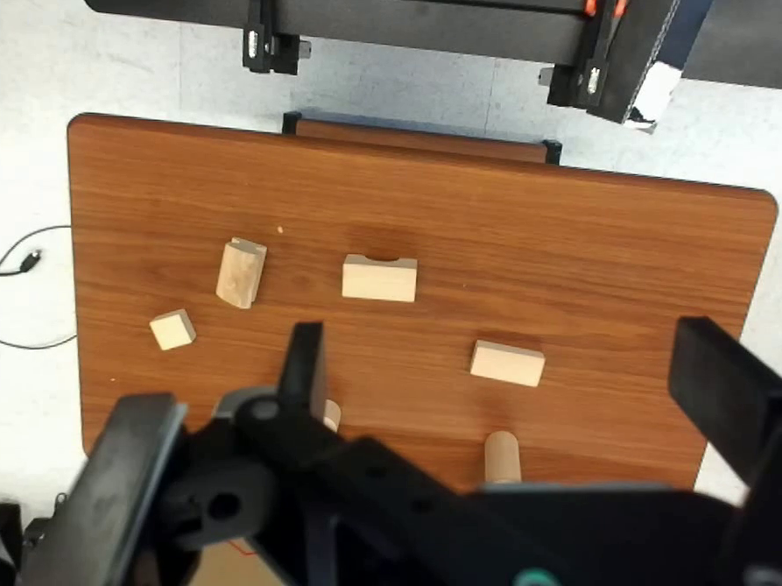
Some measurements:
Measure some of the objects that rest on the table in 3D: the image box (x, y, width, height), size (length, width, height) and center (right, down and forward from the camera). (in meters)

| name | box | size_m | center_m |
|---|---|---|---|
| wooden block | [216, 237, 51, 72] | [0.054, 0.035, 0.029] | [-0.128, -0.020, 0.558] |
| wooden block | [342, 254, 76, 48] | [0.061, 0.035, 0.023] | [-0.009, -0.015, 0.553] |
| wooden block | [470, 340, 75, 46] | [0.061, 0.031, 0.016] | [0.104, 0.060, 0.574] |

